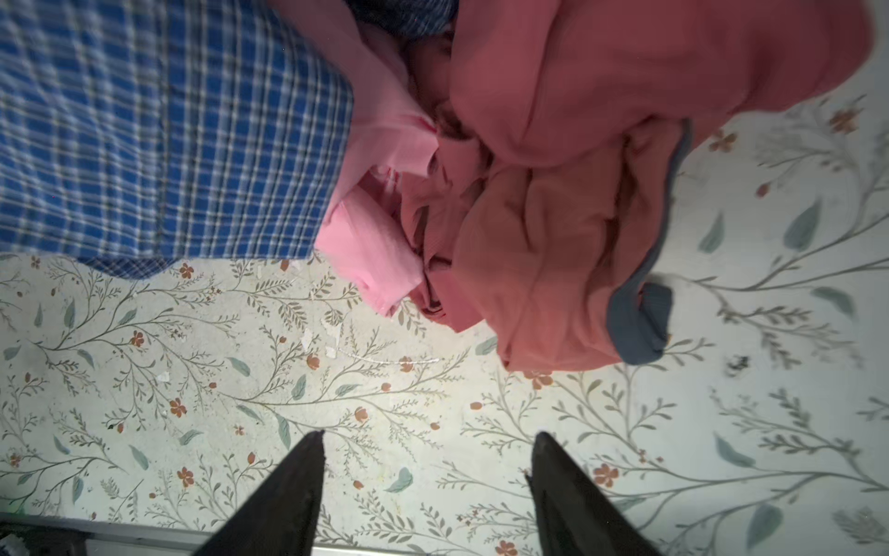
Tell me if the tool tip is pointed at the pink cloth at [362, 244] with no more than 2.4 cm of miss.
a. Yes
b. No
b

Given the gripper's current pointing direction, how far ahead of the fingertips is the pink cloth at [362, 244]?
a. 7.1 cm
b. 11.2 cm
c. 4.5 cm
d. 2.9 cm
b

